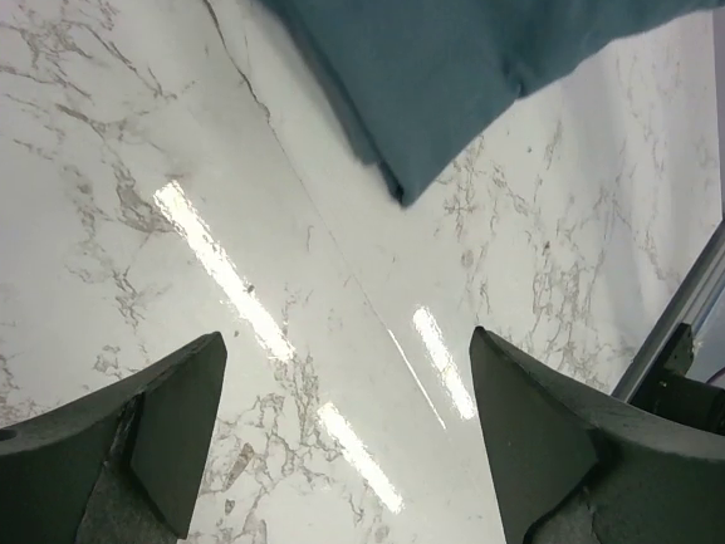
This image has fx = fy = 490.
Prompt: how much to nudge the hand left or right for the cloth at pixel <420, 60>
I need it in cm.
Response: 3.8cm right to line up with the cloth at pixel <420, 60>.

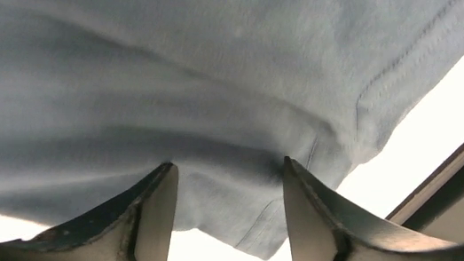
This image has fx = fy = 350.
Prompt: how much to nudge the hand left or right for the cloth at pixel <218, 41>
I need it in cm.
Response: 0.3cm left to line up with the cloth at pixel <218, 41>.

